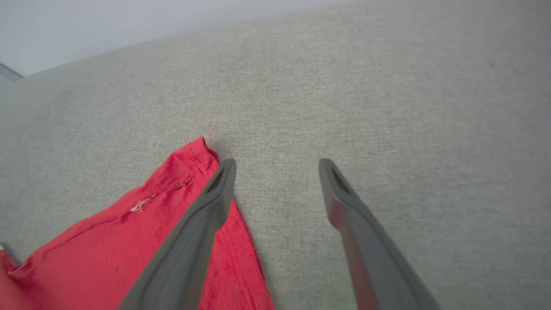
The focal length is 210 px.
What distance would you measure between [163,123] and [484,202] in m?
0.278

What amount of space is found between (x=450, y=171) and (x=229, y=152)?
0.168 meters

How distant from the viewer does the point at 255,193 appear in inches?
6.46

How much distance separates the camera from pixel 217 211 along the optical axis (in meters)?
0.080

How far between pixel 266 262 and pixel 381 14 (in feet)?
0.911

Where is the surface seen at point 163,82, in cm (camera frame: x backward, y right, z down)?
(-25.8, -13.8, -8.8)

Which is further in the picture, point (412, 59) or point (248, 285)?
point (412, 59)

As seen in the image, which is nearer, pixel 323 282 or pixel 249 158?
pixel 323 282

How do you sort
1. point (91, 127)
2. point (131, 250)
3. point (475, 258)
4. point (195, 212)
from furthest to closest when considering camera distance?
1. point (91, 127)
2. point (131, 250)
3. point (475, 258)
4. point (195, 212)

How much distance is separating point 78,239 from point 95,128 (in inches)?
5.27

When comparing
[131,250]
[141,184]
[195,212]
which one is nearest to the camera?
[195,212]

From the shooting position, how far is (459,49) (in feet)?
0.604

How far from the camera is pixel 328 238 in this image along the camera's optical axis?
5.55 inches

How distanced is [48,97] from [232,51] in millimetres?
331

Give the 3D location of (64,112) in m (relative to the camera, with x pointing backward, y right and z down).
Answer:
(-0.286, -0.302, -0.059)

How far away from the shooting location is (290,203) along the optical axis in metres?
0.155

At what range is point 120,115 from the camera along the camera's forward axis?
247 millimetres

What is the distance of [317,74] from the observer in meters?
0.205

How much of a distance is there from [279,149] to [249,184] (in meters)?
0.038

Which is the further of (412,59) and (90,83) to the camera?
(90,83)

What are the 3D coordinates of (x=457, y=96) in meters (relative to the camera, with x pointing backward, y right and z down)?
(-0.164, 0.147, -0.046)

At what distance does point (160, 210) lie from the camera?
175 mm

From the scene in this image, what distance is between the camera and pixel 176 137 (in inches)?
8.20
